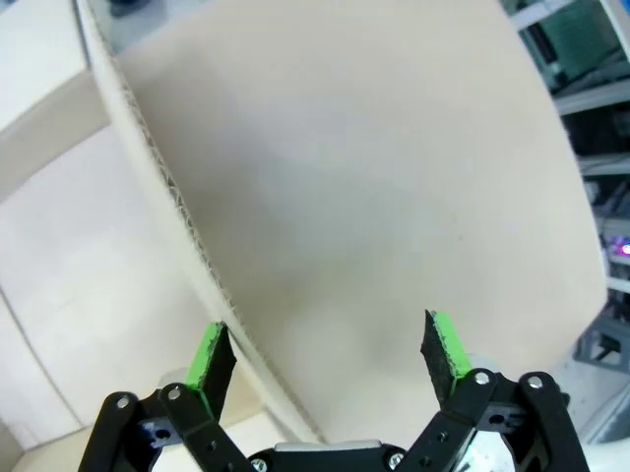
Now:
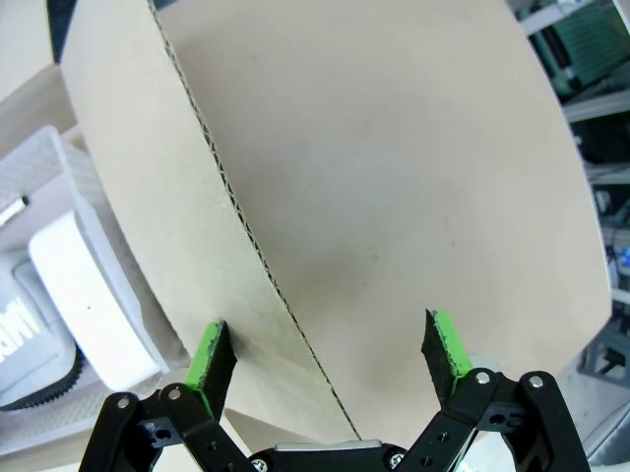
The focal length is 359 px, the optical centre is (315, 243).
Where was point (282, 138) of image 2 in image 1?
[300, 143]
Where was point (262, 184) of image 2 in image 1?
[283, 187]
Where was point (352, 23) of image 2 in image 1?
[362, 31]
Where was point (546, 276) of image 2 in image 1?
[546, 265]
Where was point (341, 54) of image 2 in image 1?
[352, 61]
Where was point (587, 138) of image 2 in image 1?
[575, 131]
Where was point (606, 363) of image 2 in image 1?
[602, 349]
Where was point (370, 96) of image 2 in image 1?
[381, 102]
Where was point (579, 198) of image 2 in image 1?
[573, 190]
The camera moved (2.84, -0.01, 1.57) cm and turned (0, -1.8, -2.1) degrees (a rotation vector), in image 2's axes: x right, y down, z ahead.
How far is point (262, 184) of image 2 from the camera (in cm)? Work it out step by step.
In image 1: (283, 187)
Lens distortion: small
With the camera's turn undone = (283, 187) rotated by (0, 1.8, 2.1) degrees = (296, 186)
Disparity in x = 296 - 262 = 34 px
Pixels from centre = 296 - 315 = -19 px
Depth = (focal length * move right - pixels from centre * move ahead) / disparity = (359 * 2.84 - (-19) * 1.57) / 34 = (1019.56 - (-29.83)) / 34 = 1049.39 / 34 = 30.9 cm
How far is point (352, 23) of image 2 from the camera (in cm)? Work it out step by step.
In image 1: (362, 31)
Lens distortion: too large to triangulate
Estimated depth: about 29.3 cm
